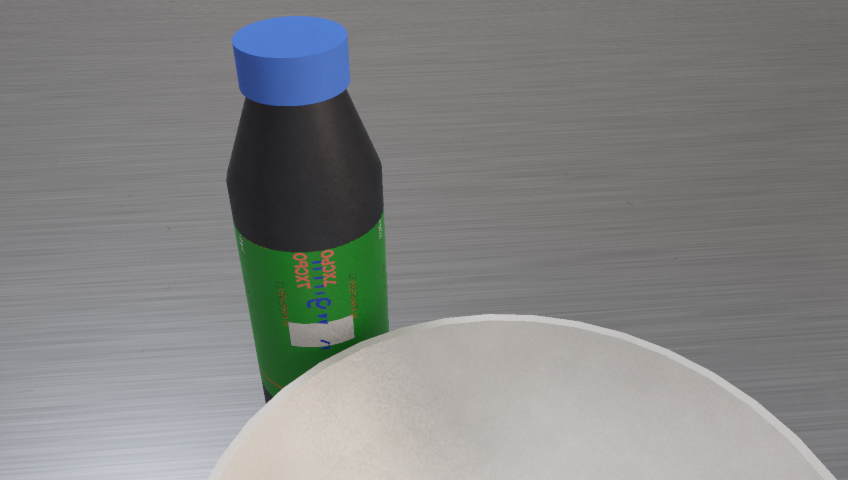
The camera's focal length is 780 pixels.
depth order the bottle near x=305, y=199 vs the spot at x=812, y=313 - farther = spot at x=812, y=313
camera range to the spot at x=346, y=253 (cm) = 22.2
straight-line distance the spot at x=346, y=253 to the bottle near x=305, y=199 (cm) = 2.2
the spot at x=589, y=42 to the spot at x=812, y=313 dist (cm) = 29.7
